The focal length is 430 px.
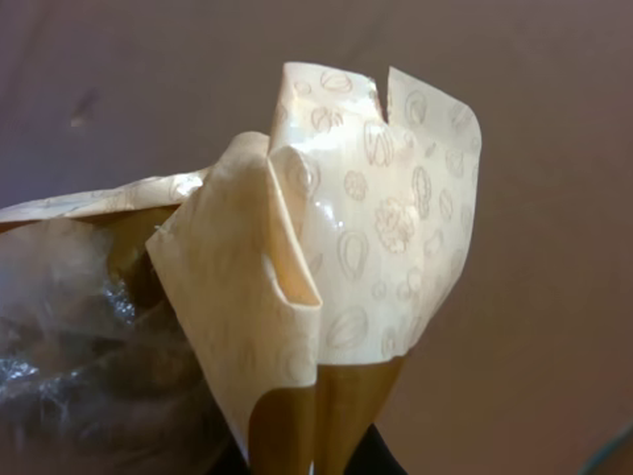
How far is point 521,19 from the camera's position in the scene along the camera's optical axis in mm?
247

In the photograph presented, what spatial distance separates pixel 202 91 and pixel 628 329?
439 millimetres

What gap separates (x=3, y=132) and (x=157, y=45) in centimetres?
8.2

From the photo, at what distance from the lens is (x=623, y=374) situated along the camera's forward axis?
43.7 cm

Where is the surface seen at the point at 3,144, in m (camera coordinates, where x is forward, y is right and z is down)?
(0.201, -0.147, -0.044)

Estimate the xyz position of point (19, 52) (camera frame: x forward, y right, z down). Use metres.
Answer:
(0.186, -0.130, -0.081)

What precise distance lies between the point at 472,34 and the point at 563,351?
0.31 metres

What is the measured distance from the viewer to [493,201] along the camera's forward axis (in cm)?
30.1

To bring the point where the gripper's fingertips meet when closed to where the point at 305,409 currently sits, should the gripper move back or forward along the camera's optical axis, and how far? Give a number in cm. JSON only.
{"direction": "back", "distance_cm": 2.8}

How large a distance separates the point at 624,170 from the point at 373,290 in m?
0.34

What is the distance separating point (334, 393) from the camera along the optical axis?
6.9cm

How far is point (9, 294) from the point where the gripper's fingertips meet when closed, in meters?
0.14

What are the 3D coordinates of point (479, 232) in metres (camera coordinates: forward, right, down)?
(0.307, 0.118, -0.003)

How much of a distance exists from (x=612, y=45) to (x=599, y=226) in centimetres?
14.0

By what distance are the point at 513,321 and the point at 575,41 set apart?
21.8cm

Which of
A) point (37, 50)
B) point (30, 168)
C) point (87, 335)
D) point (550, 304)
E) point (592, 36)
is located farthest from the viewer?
point (550, 304)

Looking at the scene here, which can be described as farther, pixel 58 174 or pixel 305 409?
pixel 58 174

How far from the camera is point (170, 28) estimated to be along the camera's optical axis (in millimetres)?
199

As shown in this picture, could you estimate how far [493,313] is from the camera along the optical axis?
13.78 inches

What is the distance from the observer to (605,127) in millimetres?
300

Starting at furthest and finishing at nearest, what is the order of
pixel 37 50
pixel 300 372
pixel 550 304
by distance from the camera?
pixel 550 304
pixel 37 50
pixel 300 372

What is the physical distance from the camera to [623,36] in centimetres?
27.1

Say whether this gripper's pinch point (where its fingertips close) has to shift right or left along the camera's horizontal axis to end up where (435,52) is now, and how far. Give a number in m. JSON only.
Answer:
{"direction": "right", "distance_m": 0.067}

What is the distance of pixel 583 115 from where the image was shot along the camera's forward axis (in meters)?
0.29

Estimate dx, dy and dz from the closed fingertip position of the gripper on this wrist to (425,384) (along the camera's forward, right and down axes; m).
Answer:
(0.260, 0.090, 0.088)

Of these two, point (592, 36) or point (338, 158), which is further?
point (592, 36)

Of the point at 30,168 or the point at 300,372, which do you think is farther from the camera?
the point at 30,168
